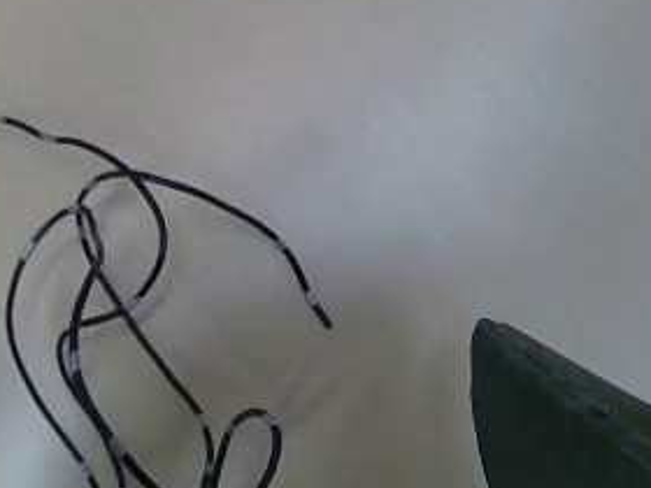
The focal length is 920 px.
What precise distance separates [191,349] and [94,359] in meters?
0.02

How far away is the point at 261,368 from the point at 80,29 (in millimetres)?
81

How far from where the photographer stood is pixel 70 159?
0.621 ft

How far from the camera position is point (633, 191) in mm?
188

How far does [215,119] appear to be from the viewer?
0.19 m

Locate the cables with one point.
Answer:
(138, 368)

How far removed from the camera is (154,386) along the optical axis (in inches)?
7.32

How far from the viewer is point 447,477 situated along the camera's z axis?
18.5 cm

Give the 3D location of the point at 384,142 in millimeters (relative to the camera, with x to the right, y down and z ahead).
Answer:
(12, -21, 189)

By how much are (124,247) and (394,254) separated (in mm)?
55

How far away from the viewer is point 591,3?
191 millimetres

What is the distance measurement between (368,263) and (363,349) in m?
0.02

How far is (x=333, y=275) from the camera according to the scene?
188 mm

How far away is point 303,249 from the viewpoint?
0.19 metres

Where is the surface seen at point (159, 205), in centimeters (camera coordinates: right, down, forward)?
(-3.5, -0.8, 18.9)
